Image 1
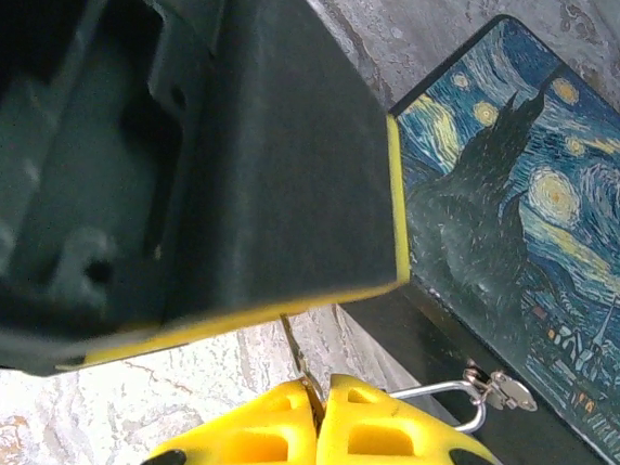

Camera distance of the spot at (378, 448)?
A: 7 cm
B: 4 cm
A

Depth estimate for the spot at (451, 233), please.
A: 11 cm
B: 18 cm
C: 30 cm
B

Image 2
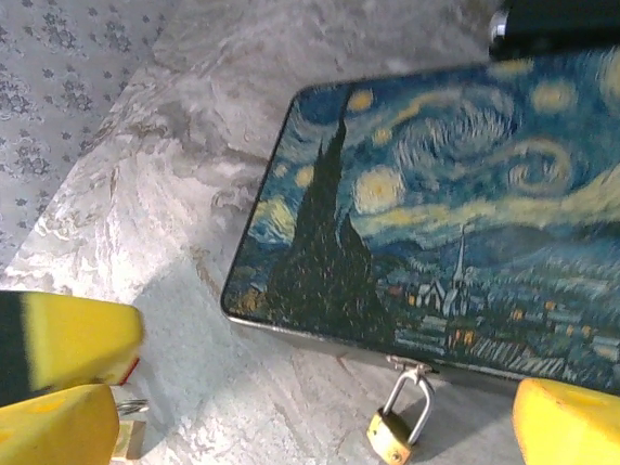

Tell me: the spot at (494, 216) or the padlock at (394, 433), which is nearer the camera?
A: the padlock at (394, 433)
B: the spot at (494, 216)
B

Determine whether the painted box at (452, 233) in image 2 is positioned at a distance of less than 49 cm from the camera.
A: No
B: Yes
B

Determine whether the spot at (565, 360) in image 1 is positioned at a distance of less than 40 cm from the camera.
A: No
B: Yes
B

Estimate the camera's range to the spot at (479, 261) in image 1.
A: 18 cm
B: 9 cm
A

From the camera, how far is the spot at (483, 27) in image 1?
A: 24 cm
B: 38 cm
A

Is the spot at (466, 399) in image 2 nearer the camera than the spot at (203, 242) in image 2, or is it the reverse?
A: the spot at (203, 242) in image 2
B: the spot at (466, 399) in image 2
B

